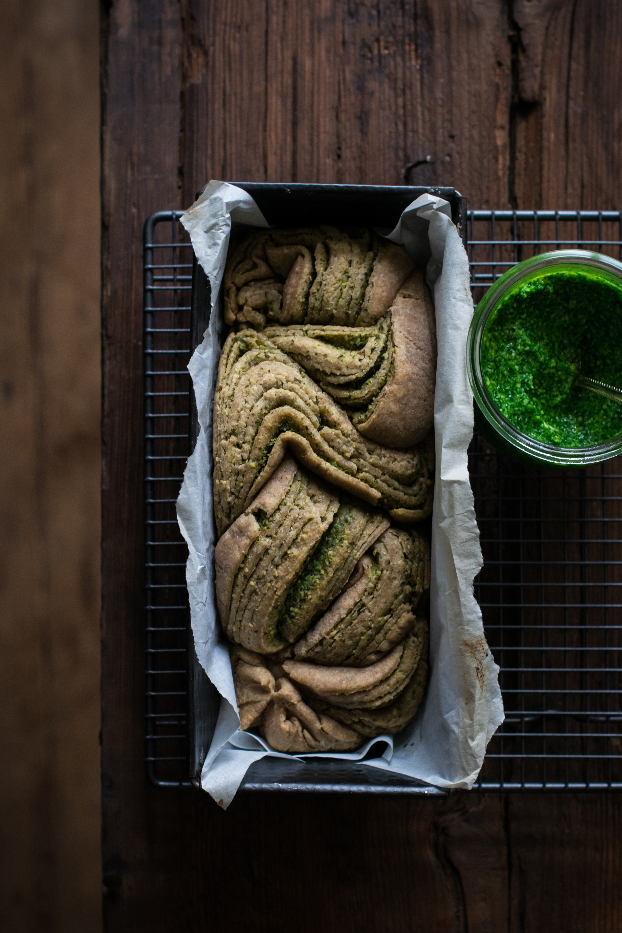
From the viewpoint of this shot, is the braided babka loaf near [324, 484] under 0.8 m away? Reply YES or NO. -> YES.
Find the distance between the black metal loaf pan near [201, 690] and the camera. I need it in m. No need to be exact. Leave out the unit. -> 0.43
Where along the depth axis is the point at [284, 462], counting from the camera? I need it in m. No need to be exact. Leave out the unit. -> 0.43
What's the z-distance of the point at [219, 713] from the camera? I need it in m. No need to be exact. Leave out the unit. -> 0.46
